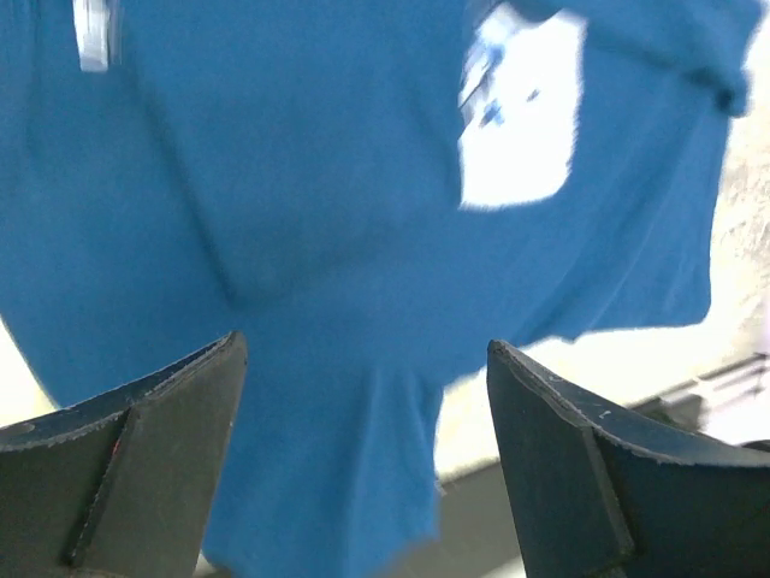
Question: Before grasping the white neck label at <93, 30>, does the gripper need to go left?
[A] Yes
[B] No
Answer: A

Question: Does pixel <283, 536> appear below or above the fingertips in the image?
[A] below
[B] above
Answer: A

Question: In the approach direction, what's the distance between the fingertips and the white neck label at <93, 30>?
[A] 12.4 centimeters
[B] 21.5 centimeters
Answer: A

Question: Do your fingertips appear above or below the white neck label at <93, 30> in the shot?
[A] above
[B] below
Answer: B

